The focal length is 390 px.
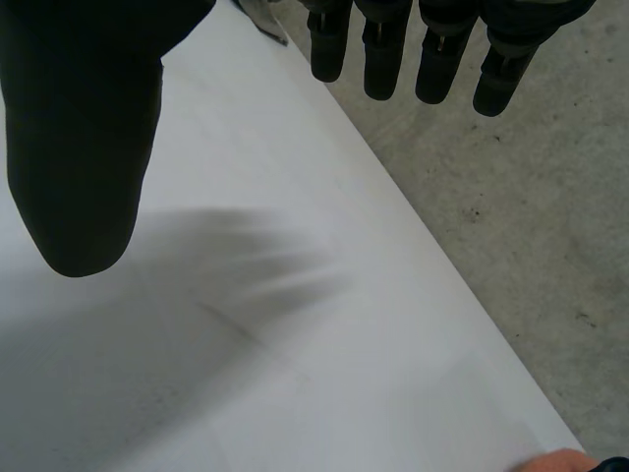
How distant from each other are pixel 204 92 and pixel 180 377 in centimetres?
25.2

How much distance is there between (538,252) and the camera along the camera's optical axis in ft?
1.861

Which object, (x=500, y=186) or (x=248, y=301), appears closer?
(x=248, y=301)

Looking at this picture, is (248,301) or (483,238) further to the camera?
(483,238)

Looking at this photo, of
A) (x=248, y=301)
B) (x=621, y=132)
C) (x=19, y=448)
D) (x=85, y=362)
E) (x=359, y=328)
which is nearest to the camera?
(x=19, y=448)

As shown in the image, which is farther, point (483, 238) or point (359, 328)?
point (483, 238)

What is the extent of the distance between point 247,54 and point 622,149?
0.509m

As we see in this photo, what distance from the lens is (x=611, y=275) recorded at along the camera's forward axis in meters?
0.522

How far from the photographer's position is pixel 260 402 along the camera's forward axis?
0.605 ft

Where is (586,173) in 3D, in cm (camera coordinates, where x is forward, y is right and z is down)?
(53.3, 38.2, -8.2)

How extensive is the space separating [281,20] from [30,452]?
834 mm

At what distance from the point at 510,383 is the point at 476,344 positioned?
0.233 feet

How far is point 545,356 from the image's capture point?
1.862 ft

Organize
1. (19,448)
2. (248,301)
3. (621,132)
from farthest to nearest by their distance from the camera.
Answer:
(621,132) > (248,301) > (19,448)

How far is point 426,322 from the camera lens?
39.0cm

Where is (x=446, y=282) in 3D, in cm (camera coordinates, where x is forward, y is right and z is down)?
(53.5, 18.7, 6.9)

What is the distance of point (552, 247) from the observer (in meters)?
0.557

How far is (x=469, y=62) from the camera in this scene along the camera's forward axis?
60.4 cm

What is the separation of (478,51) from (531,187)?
0.743 ft

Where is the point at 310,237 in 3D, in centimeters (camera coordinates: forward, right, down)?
(31.5, -0.1, 0.4)

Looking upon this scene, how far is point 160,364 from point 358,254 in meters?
0.233

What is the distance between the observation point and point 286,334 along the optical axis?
0.226m

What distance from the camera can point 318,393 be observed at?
0.216m
